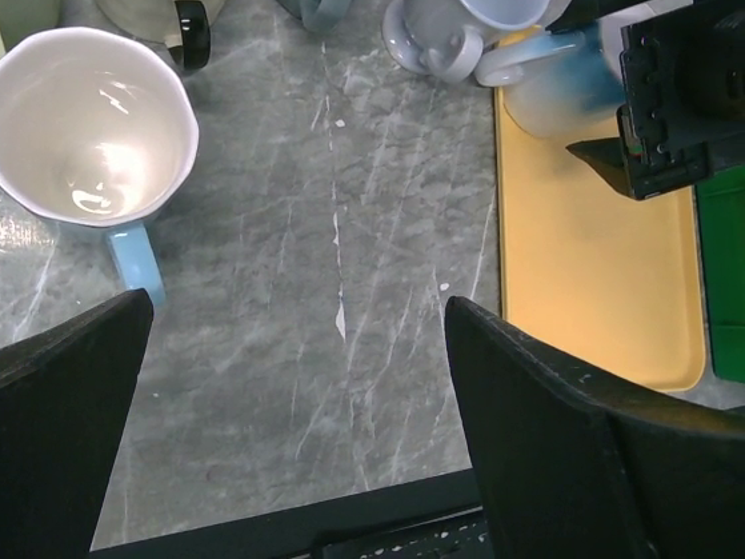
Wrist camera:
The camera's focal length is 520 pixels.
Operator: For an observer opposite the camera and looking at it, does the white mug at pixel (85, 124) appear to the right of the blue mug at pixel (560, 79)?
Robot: Yes.
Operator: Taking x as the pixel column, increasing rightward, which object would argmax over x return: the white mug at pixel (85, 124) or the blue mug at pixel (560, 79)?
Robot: The blue mug.
